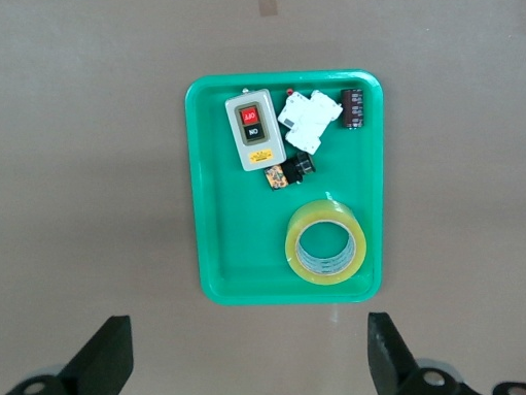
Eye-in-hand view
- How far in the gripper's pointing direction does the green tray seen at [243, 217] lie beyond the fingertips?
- 42.6 cm.
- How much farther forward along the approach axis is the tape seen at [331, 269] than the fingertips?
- 39.4 cm.
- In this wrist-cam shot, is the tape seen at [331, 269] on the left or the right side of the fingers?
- Right.
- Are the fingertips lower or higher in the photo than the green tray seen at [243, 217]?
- Lower.
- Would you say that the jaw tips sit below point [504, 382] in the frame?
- No.
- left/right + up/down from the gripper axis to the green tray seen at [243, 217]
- 4.0 cm to the left, then 4.4 cm down.
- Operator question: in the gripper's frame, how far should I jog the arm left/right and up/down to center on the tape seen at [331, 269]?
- 8.8 cm to the right, then 11.3 cm down.
